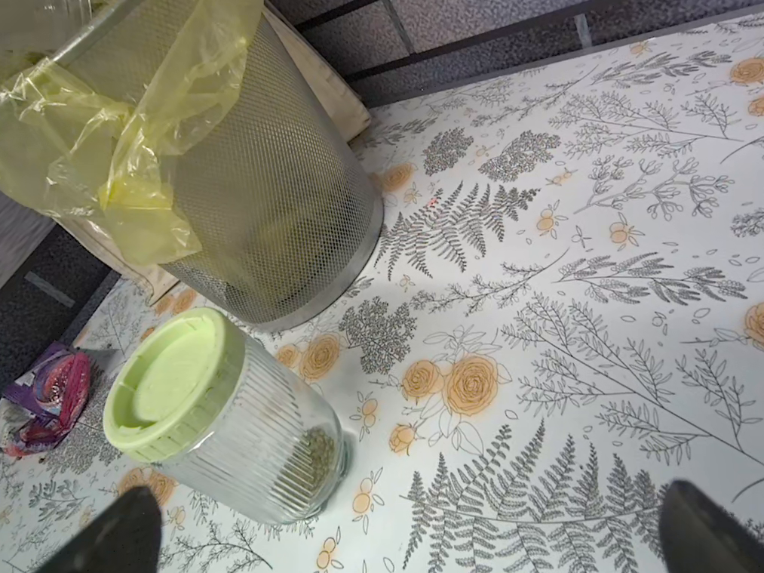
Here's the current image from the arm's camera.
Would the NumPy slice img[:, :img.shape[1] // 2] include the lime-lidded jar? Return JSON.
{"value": "yes"}
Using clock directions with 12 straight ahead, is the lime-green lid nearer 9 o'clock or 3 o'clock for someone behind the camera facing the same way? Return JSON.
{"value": "9 o'clock"}
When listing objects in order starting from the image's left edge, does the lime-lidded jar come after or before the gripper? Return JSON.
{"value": "before"}
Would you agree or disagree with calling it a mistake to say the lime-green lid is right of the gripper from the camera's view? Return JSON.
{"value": "agree"}
